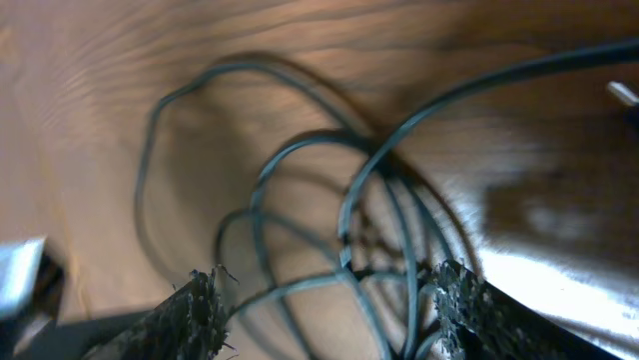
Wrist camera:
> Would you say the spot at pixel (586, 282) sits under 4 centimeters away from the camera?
no
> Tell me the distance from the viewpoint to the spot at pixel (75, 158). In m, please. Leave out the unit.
0.468
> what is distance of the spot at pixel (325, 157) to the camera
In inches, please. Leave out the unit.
5.7
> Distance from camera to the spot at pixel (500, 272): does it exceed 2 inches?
yes
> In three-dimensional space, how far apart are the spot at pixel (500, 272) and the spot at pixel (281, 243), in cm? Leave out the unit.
11.1
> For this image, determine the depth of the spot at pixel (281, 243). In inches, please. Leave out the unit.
7.2
